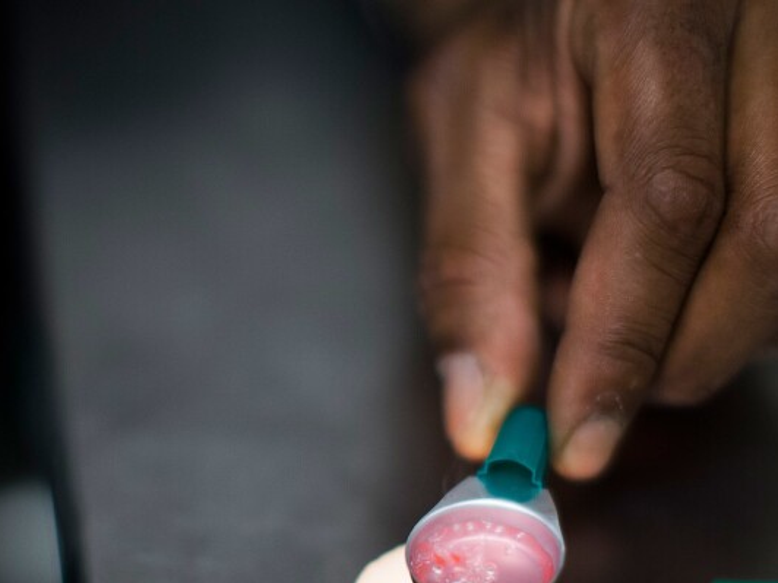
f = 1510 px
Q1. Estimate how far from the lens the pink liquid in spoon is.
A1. The depth is 27.9 cm.

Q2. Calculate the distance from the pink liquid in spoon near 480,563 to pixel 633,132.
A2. Just about 9.3 cm.

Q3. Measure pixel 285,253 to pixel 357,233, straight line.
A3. approx 2.1 cm

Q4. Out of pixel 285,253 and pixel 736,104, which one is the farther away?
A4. Pixel 285,253 is the farther one.

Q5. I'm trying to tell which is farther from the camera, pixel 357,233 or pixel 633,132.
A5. Pixel 357,233 is farther.

